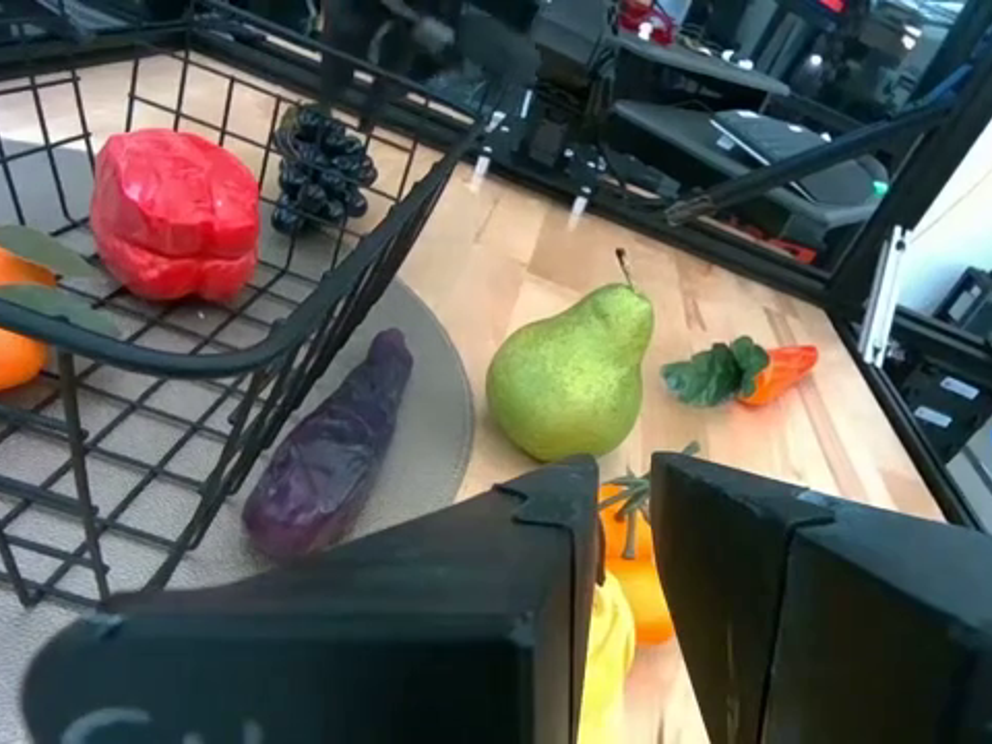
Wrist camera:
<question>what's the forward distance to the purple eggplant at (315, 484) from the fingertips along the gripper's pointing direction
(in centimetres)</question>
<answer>10.9 cm</answer>
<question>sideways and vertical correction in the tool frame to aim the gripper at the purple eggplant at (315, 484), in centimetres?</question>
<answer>left by 9.5 cm; down by 5.8 cm</answer>
